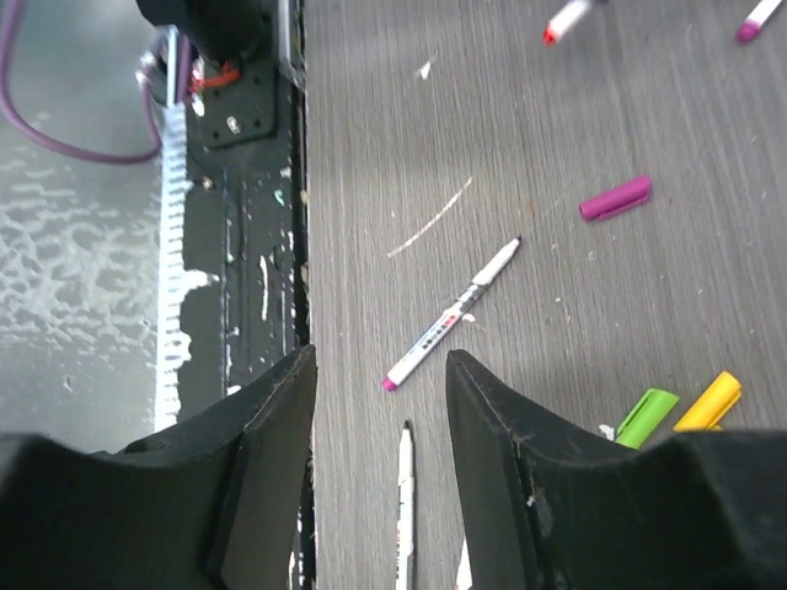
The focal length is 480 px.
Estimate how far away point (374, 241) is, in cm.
34.9
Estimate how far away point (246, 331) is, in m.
0.369
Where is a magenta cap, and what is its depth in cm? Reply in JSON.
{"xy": [632, 193], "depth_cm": 28.9}
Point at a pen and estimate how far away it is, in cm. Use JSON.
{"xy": [427, 343], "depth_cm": 31.5}
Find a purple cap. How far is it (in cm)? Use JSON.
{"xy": [750, 30], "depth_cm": 28.4}
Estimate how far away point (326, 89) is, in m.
0.386
